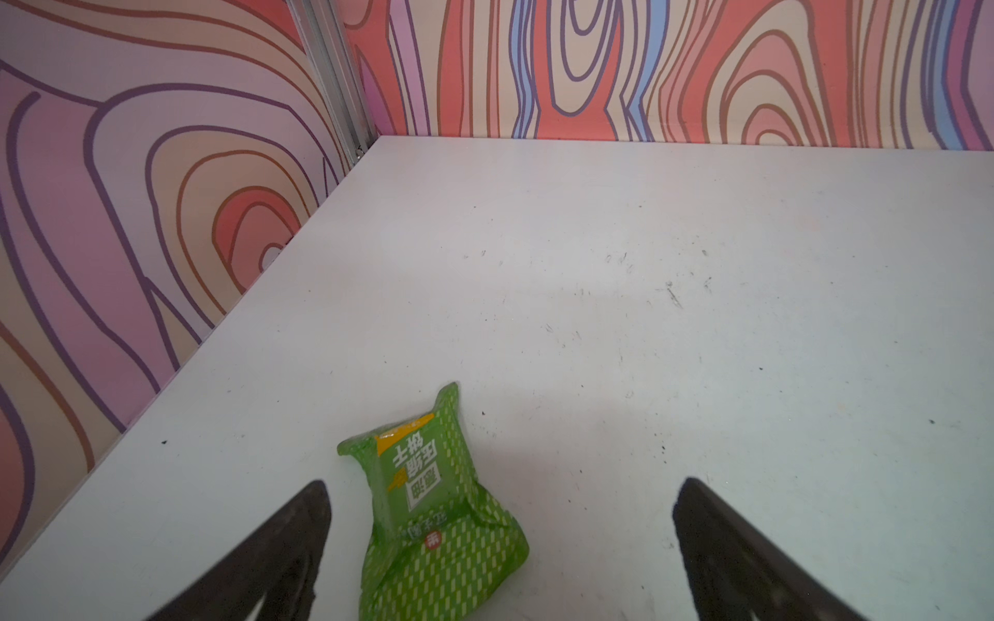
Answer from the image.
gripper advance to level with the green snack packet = 0.025 metres.
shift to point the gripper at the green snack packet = Left 0.020 metres, down 0.056 metres.
